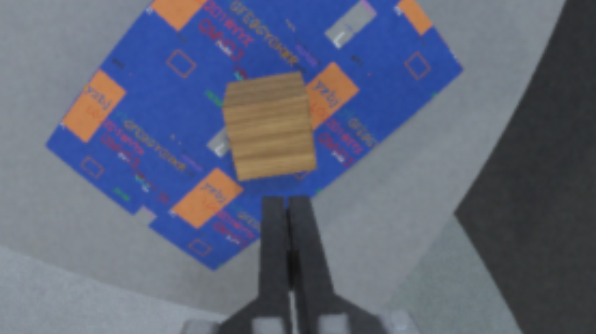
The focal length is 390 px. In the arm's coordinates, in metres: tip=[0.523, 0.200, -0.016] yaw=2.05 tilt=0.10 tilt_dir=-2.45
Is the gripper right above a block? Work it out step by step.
Block: at (270, 126)
Where the gripper would land: (276, 135)
Offset right in the picture ≈ -0.003 m
Offset up in the picture ≈ 0.004 m
Picture right, in the arm's axes = (cos(yaw), sin(yaw)) = (cos(2.05), sin(2.05)) = (-0.461, 0.887)
Picture up, in the arm's axes = (-sin(yaw), cos(yaw)) = (-0.887, -0.461)
Move = offset right × picture right + offset up × picture up = -0.003 × (-0.461, 0.887) + 0.004 × (-0.887, -0.461) = (-0.002, -0.005) m
Target = tip + move = (0.523, 0.200) + (-0.002, -0.005) = (0.521, 0.195) m
Length of the move = √((-0.002)² + (-0.005)²) = 0.005 m
Lined up (within 0.02 m)? 0.005 < 0.02, so yes
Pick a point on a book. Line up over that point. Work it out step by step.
Book: at (250, 26)
Where the gripper would land: (276, 135)
Offset right in the picture ≈ -0.011 m
Offset up in the picture ≈ 0.041 m
Picture right, in the arm's axes = (cos(yaw), sin(yaw)) = (cos(2.05), sin(2.05)) = (-0.461, 0.887)
Picture up, in the arm's axes = (-sin(yaw), cos(yaw)) = (-0.887, -0.461)
Move = offset right × picture right + offset up × picture up = -0.011 × (-0.461, 0.887) + 0.041 × (-0.887, -0.461) = (-0.031, -0.029) m
Target = tip + move = (0.523, 0.200) + (-0.031, -0.029) = (0.492, 0.171) m
Length of the move = √((-0.031)² + (-0.029)²) = 0.042 m
Lined up before moving (within 0.02 m)? 0.042 ≥ 0.02, so no
